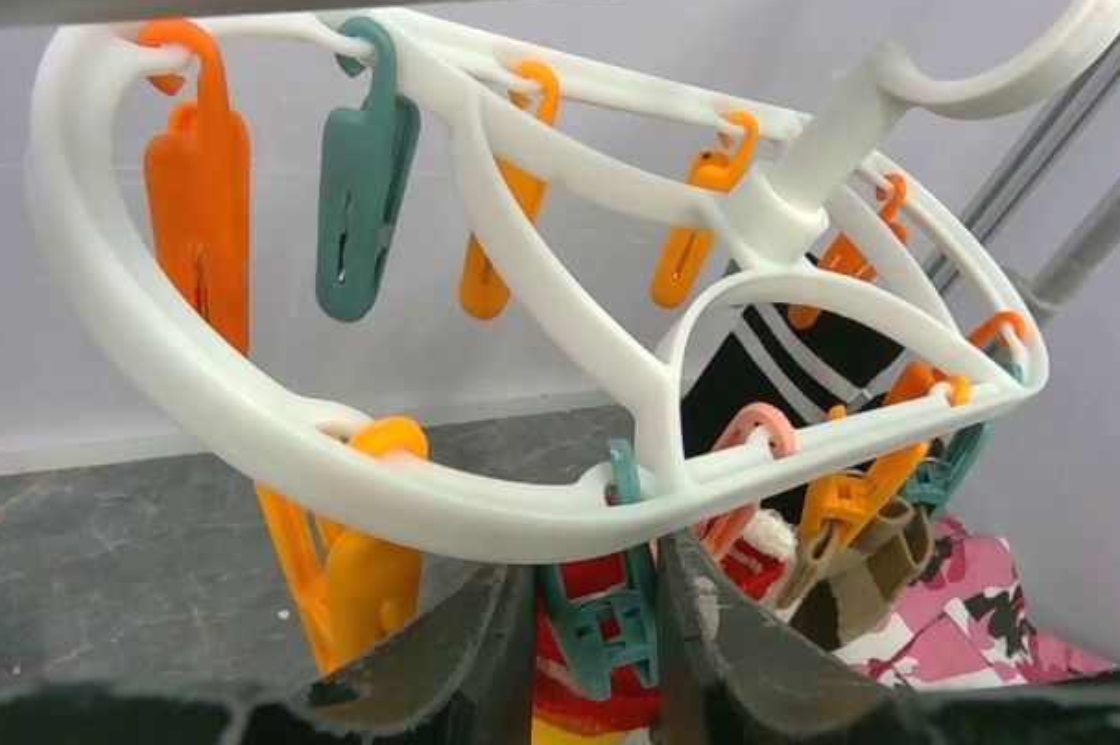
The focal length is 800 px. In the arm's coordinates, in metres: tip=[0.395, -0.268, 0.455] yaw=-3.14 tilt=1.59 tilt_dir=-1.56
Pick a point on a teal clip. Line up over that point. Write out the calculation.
Teal clip: at (369, 135)
Spot straight below the gripper: (598, 537)
Error right in the image ≈ -0.059 m
Error up in the image ≈ 0.080 m
Image right, in the arm's axes = (cos(yaw), sin(yaw)) = (cos(-3.14), sin(-3.14)) = (-1.000, -0.002)
Image up, in the arm's axes = (-sin(yaw), cos(yaw)) = (0.002, -1.000)
Move = error right · image right + error up · image up = -0.059 · (-1.000, -0.002) + 0.080 · (0.002, -1.000) = (0.059, -0.080) m
Goal = tip + move = (0.395, -0.268) + (0.059, -0.080) = (0.454, -0.348) m
Distance to move = √(0.059² + (-0.080)²) = 0.099 m
Lined up already (within 0.02 m)? 0.099 ≥ 0.02, so no
